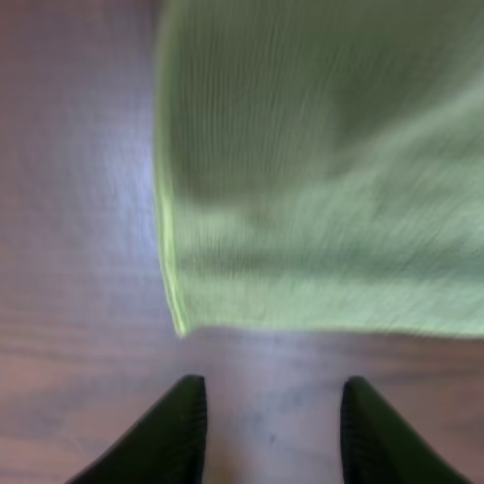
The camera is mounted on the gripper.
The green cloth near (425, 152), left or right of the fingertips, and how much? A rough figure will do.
right: 4 cm

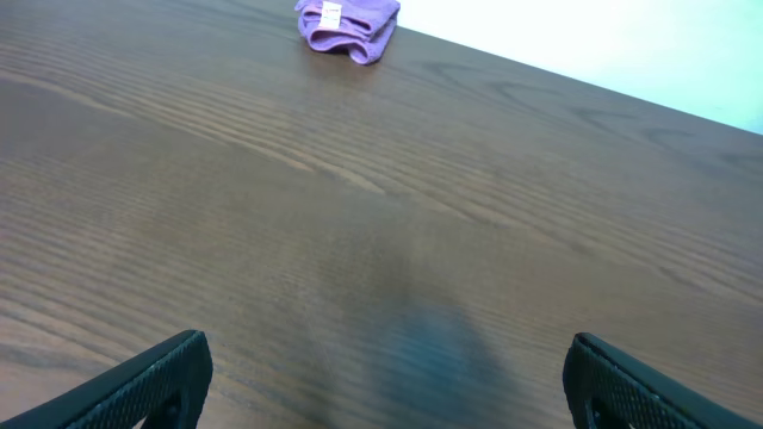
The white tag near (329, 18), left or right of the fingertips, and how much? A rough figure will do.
left: 6 cm

